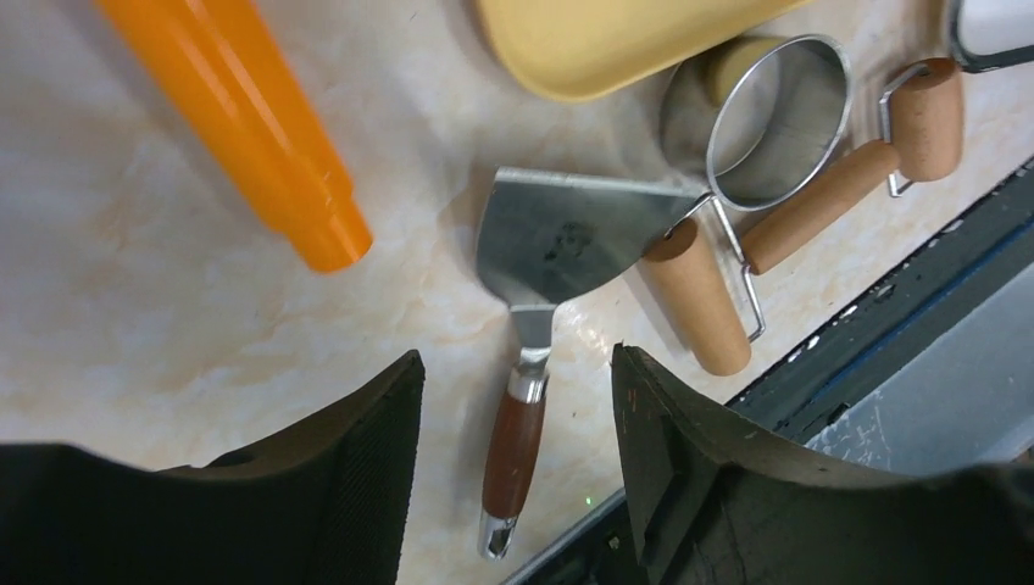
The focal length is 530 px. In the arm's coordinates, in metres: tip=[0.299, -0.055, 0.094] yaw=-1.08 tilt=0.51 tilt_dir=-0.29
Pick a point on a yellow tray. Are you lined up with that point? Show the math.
Yellow tray: at (579, 48)
Spot straight below the gripper: (452, 247)
Error right in the image ~ 0.050 m
Error up in the image ~ 0.074 m
Image right, in the arm's axes = (cos(yaw), sin(yaw)) = (cos(-1.08), sin(-1.08)) = (0.471, -0.882)
Image up, in the arm's axes = (-sin(yaw), cos(yaw)) = (0.882, 0.471)
Move = error right * image right + error up * image up = 0.050 * (0.471, -0.882) + 0.074 * (0.882, 0.471) = (0.089, -0.009) m
Goal = tip + move = (0.299, -0.055) + (0.089, -0.009) = (0.388, -0.064) m
Distance to move = sqrt(0.089**2 + (-0.009)**2) = 0.089 m
Lined up (within 0.02 m)? 0.089 >= 0.02, so no
